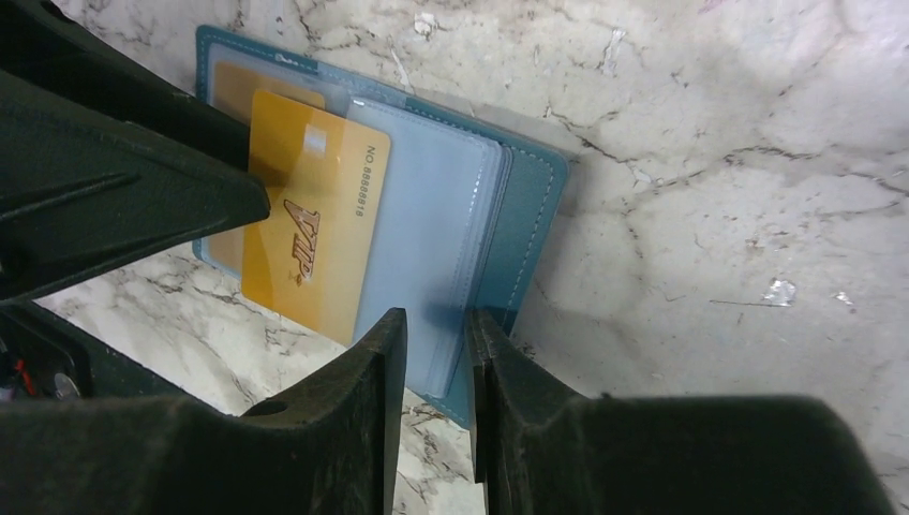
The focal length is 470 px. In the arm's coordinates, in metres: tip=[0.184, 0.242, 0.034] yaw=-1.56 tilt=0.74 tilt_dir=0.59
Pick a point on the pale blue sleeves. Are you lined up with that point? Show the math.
Pale blue sleeves: at (429, 236)
Spot straight below the gripper: (449, 308)
Gap right in the picture ≈ -0.007 m
Gap up in the picture ≈ 0.024 m
Picture right, in the arm's axes = (cos(yaw), sin(yaw)) = (cos(-1.56), sin(-1.56)) = (0.011, -1.000)
Picture up, in the arm's axes = (-sin(yaw), cos(yaw)) = (1.000, 0.011)
Move = gap right * picture right + gap up * picture up = -0.007 * (0.011, -1.000) + 0.024 * (1.000, 0.011) = (0.024, 0.007) m
New position = tip + move = (0.184, 0.242) + (0.024, 0.007) = (0.208, 0.249) m
Distance to move = sqrt(0.024^2 + 0.007^2) = 0.025 m
Lined up (within 0.02 m)? 0.025 >= 0.02, so no
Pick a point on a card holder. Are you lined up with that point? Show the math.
Card holder: at (531, 215)
Spot straight below the gripper: (449, 308)
Gap right in the picture ≈ 0.025 m
Gap up in the picture ≈ 0.033 m
Picture right, in the arm's axes = (cos(yaw), sin(yaw)) = (cos(-1.56), sin(-1.56)) = (0.011, -1.000)
Picture up, in the arm's axes = (-sin(yaw), cos(yaw)) = (1.000, 0.011)
Move = gap right * picture right + gap up * picture up = 0.025 * (0.011, -1.000) + 0.033 * (1.000, 0.011) = (0.033, -0.025) m
New position = tip + move = (0.184, 0.242) + (0.033, -0.025) = (0.217, 0.217) m
Distance to move = sqrt(0.033^2 + (-0.025)^2) = 0.041 m
Lined up (within 0.02 m)? 0.041 >= 0.02, so no
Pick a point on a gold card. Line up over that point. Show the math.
Gold card: at (311, 225)
Spot straight below the gripper: (449, 308)
Gap right in the picture ≈ -0.054 m
Gap up in the picture ≈ 0.025 m
Picture right, in the arm's axes = (cos(yaw), sin(yaw)) = (cos(-1.56), sin(-1.56)) = (0.011, -1.000)
Picture up, in the arm's axes = (-sin(yaw), cos(yaw)) = (1.000, 0.011)
Move = gap right * picture right + gap up * picture up = -0.054 * (0.011, -1.000) + 0.025 * (1.000, 0.011) = (0.024, 0.054) m
New position = tip + move = (0.184, 0.242) + (0.024, 0.054) = (0.208, 0.296) m
Distance to move = sqrt(0.024^2 + 0.054^2) = 0.059 m
Already lined up (within 0.02 m)? 0.059 >= 0.02, so no
